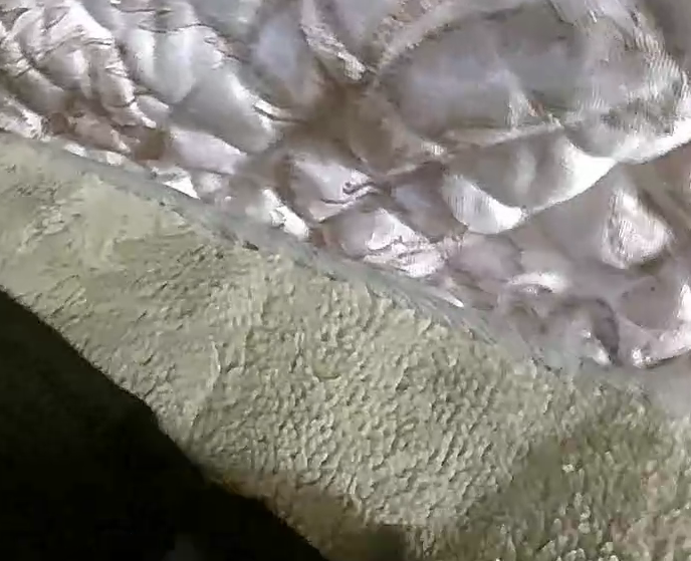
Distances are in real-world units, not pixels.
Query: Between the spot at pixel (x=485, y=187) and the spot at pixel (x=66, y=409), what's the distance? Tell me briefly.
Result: ~4.8 in
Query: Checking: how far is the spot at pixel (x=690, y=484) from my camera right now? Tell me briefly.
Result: Maybe 4.7 in.
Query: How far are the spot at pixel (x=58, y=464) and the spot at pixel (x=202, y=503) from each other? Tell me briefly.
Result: The distance is about 1.3 in.
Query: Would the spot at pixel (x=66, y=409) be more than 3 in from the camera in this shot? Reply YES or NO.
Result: YES
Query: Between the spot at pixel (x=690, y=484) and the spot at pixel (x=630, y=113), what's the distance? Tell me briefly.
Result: About 3.3 in apart.
